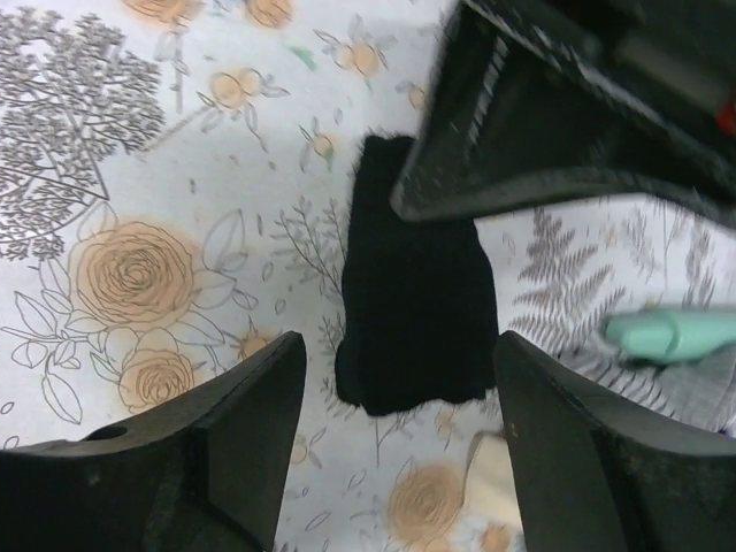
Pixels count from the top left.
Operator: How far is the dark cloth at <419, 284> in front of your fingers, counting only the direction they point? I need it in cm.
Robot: 4.2 centimetres more.
